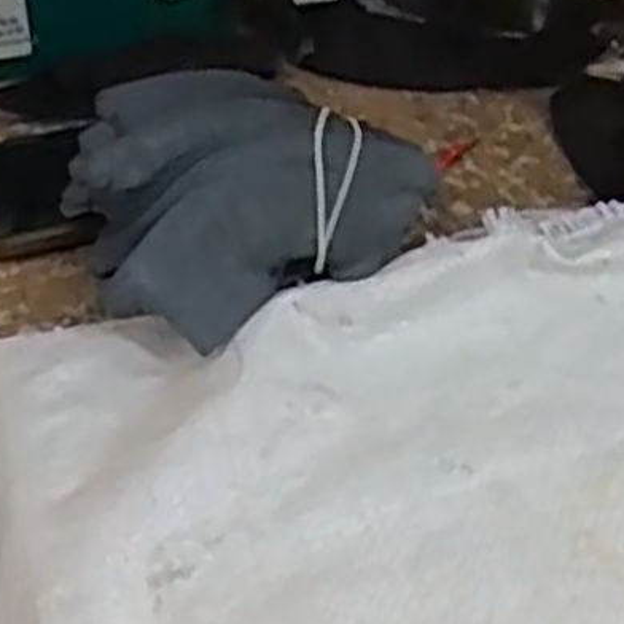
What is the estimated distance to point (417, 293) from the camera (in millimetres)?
457

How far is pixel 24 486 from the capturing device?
40.1 cm

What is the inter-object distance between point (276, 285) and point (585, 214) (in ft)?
0.449

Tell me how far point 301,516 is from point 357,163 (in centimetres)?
14.4

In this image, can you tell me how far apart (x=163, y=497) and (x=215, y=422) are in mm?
32

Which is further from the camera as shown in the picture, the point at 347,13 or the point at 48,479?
the point at 347,13

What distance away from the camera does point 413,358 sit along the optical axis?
442mm

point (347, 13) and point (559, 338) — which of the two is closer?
point (559, 338)

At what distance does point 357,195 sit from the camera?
0.461 meters

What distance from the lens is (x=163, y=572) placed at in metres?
0.372

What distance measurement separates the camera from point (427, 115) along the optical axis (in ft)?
1.914

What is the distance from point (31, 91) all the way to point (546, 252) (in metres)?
0.286

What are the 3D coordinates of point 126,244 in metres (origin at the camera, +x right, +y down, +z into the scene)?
(-0.066, -0.024, 0.428)

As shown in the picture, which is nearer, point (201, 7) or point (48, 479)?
point (48, 479)

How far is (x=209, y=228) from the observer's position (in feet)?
1.435

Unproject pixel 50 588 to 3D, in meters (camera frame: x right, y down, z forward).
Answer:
(-0.079, 0.083, 0.367)

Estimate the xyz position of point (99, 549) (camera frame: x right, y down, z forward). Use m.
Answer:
(-0.065, 0.072, 0.373)

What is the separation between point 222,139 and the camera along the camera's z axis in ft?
1.486

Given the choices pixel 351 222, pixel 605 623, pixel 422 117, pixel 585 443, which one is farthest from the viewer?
pixel 422 117

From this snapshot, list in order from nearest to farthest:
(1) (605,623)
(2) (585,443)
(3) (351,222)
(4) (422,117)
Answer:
1. (1) (605,623)
2. (2) (585,443)
3. (3) (351,222)
4. (4) (422,117)

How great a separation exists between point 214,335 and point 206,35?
251 mm

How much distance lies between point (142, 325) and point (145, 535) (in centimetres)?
10.8

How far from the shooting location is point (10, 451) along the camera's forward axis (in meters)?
0.418
